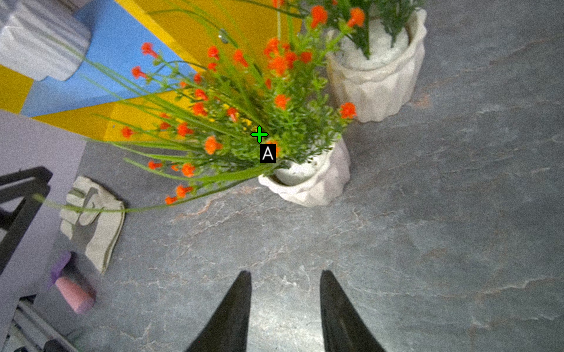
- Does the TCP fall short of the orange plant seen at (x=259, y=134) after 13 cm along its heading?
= no
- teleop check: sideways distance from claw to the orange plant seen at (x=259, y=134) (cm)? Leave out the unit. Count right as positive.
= -1.7
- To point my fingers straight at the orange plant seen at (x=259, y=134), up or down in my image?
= up
